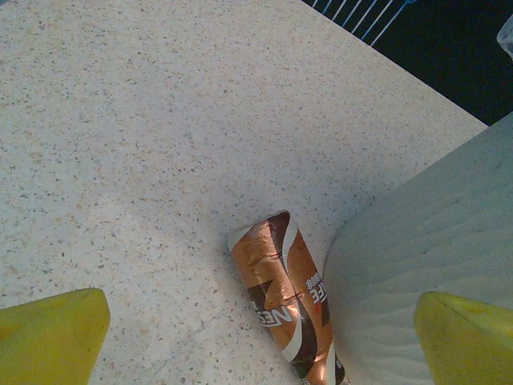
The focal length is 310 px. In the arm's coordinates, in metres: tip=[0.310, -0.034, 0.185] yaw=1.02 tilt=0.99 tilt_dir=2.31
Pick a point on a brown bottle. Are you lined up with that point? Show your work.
Brown bottle: pixel (280, 305)
Spot straight below the gripper: (174, 329)
Offset right in the picture ≈ 0.067 m
Offset up in the picture ≈ 0.017 m
Picture right, in the arm's axes = (cos(yaw), sin(yaw)) = (cos(1.02), sin(1.02)) = (0.523, 0.852)
Picture up, in the arm's axes = (-sin(yaw), cos(yaw)) = (-0.852, 0.523)
Move = offset right · picture right + offset up · picture up = 0.067 · (0.523, 0.852) + 0.017 · (-0.852, 0.523) = (0.021, 0.066) m
Target = tip + move = (0.310, -0.034) + (0.021, 0.066) = (0.331, 0.032) m
Length of the move = √(0.021² + 0.066²) = 0.069 m
Lined up (within 0.02 m)? 0.069 ≥ 0.02, so no
